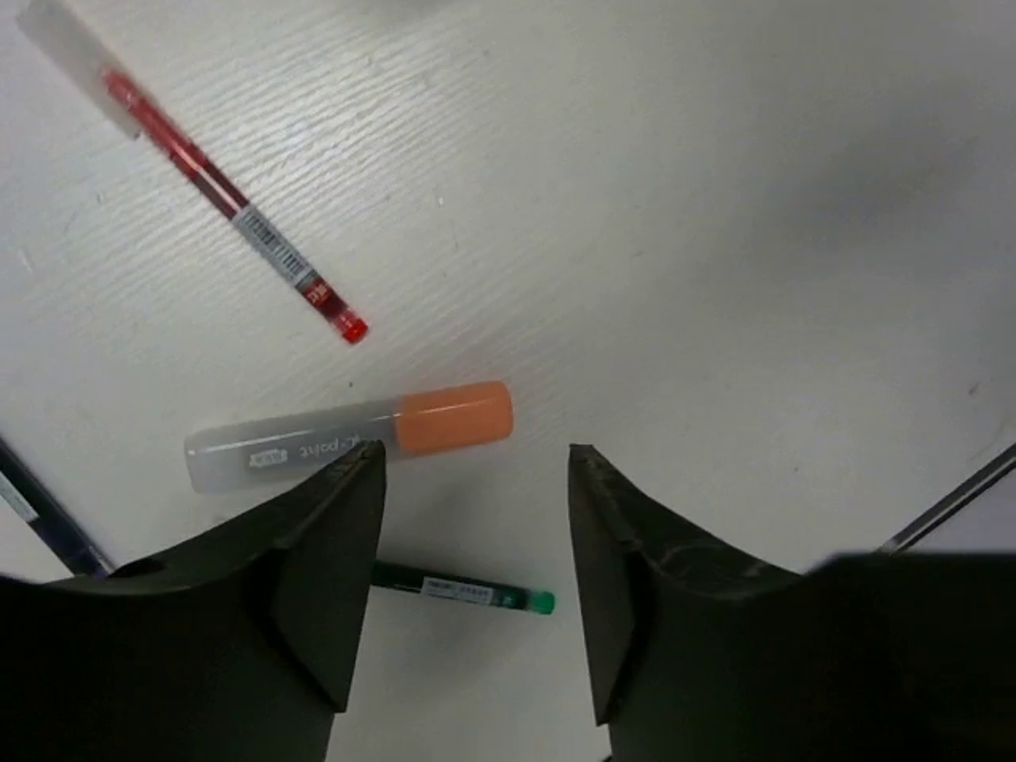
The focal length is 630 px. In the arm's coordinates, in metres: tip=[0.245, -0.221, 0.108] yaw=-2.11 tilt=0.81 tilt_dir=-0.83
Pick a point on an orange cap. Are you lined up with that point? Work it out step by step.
Orange cap: at (464, 416)
Going straight down, the gripper lands at: (416, 405)
Gap right in the image ≈ 0.017 m
Gap up in the image ≈ -0.005 m
Image right, in the arm's axes = (cos(yaw), sin(yaw)) = (cos(-2.11), sin(-2.11)) = (-0.513, -0.858)
Image up, in the arm's axes = (-sin(yaw), cos(yaw)) = (0.858, -0.513)
Move = gap right * image right + gap up * image up = 0.017 * (-0.513, -0.858) + (-0.005) * (0.858, -0.513) = (-0.013, -0.012) m
Target = tip + move = (0.245, -0.221) + (-0.013, -0.012) = (0.232, -0.233) m
Length of the move = sqrt((-0.013)^2 + (-0.012)^2) = 0.018 m
Lined up (within 0.02 m)? 0.018 < 0.02, so yes
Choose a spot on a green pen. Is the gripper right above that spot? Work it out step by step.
Green pen: at (389, 575)
Going straight down, the gripper lands at: (416, 405)
Gap right in the image ≈ -0.011 m
Gap up in the image ≈ -0.068 m
Image right, in the arm's axes = (cos(yaw), sin(yaw)) = (cos(-2.11), sin(-2.11)) = (-0.513, -0.858)
Image up, in the arm's axes = (-sin(yaw), cos(yaw)) = (0.858, -0.513)
Move = gap right * image right + gap up * image up = -0.011 * (-0.513, -0.858) + (-0.068) * (0.858, -0.513) = (-0.053, 0.044) m
Target = tip + move = (0.245, -0.221) + (-0.053, 0.044) = (0.192, -0.177) m
Length of the move = sqrt((-0.053)^2 + 0.044^2) = 0.069 m
Lined up (within 0.02 m)? 0.069 >= 0.02, so no
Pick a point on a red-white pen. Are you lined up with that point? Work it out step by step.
Red-white pen: at (89, 56)
Going straight down, the gripper lands at: (416, 405)
Gap right in the image ≈ -0.102 m
Gap up in the image ≈ 0.116 m
Image right, in the arm's axes = (cos(yaw), sin(yaw)) = (cos(-2.11), sin(-2.11)) = (-0.513, -0.858)
Image up, in the arm's axes = (-sin(yaw), cos(yaw)) = (0.858, -0.513)
Move = gap right * image right + gap up * image up = -0.102 * (-0.513, -0.858) + 0.116 * (0.858, -0.513) = (0.152, 0.028) m
Target = tip + move = (0.245, -0.221) + (0.152, 0.028) = (0.397, -0.193) m
Length of the move = sqrt(0.152^2 + 0.028^2) = 0.155 m
Lined up (within 0.02 m)? 0.155 >= 0.02, so no
